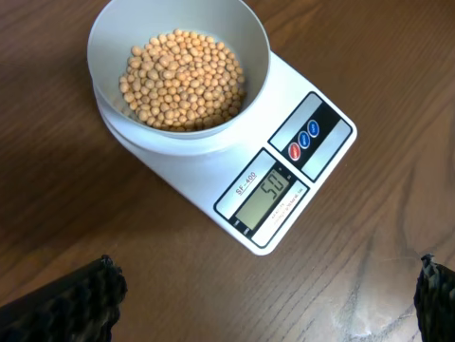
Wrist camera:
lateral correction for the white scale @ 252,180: left
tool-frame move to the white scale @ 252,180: 1.7 centimetres left / 5.0 centimetres down / 16.0 centimetres forward
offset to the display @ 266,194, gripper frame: 0.5 centimetres left / 6.1 centimetres down / 15.6 centimetres forward
